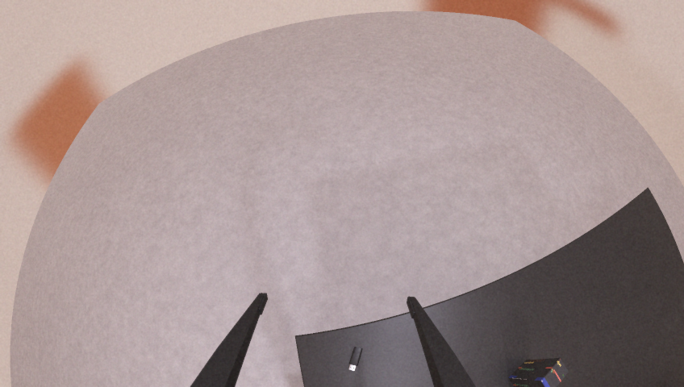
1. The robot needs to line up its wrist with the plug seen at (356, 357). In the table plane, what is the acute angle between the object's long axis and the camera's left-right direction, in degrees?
73 degrees.
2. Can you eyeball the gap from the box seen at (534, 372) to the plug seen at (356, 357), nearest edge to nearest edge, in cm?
19.8 cm.
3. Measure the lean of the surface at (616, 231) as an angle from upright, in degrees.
90 degrees.
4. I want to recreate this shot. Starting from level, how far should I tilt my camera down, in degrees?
55 degrees.
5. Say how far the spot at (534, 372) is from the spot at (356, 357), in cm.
21.5 cm.
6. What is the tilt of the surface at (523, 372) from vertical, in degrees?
0 degrees.
